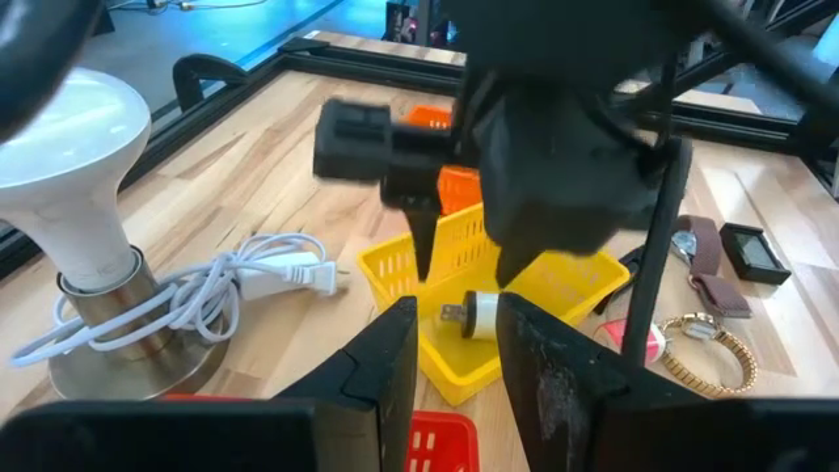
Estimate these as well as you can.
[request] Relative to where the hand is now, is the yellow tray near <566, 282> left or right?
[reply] right
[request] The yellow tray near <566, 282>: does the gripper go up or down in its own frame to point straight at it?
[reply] down
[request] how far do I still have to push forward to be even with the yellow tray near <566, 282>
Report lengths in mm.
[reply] 197 mm
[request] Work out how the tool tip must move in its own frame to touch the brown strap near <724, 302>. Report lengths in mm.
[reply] right 222 mm, down 100 mm, forward 193 mm
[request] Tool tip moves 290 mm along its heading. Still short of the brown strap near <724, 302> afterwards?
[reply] no
